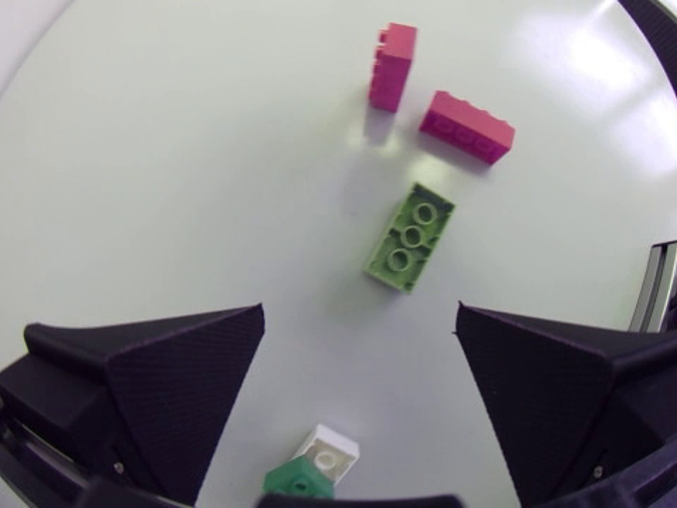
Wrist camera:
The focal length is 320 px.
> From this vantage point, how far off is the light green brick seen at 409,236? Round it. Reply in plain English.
19 centimetres from the camera.
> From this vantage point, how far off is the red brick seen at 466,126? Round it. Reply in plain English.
19 centimetres from the camera.
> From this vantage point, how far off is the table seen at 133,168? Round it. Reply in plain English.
22 centimetres from the camera.
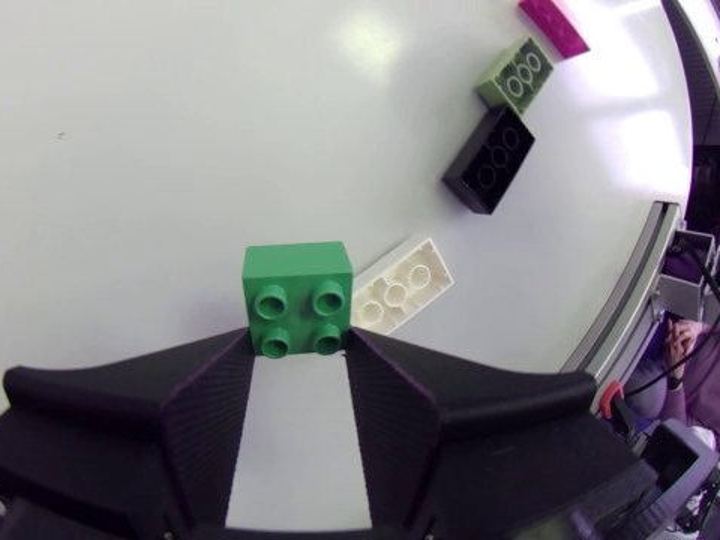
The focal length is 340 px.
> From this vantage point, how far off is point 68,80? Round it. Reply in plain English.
12 centimetres from the camera.
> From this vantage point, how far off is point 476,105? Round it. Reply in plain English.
19 centimetres from the camera.
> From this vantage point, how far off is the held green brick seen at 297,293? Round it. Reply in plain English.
10 centimetres from the camera.
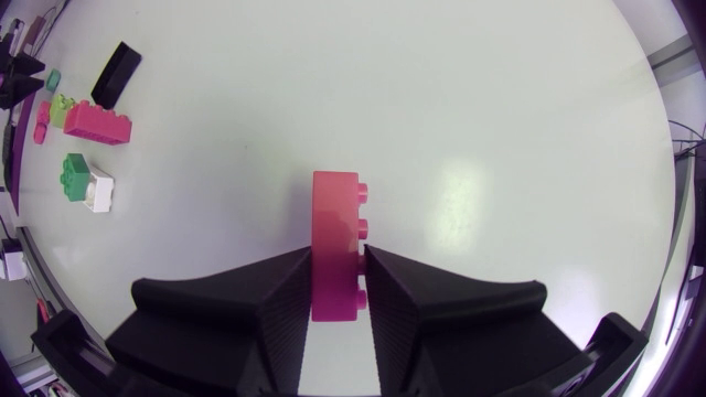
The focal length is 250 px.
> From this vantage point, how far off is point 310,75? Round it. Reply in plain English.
15 centimetres from the camera.
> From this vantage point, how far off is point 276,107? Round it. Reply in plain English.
15 centimetres from the camera.
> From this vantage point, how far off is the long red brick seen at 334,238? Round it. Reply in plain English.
12 centimetres from the camera.
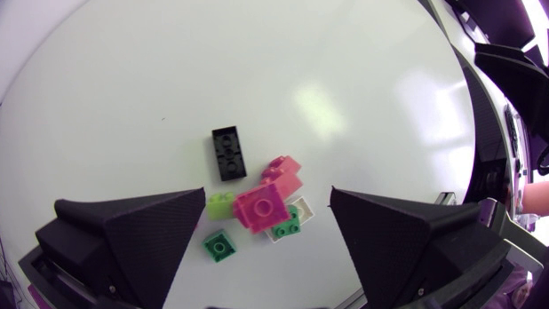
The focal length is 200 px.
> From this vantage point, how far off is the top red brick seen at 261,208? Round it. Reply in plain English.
15 centimetres from the camera.
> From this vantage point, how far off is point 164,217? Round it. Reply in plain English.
7 centimetres from the camera.
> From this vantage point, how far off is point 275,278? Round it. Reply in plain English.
25 centimetres from the camera.
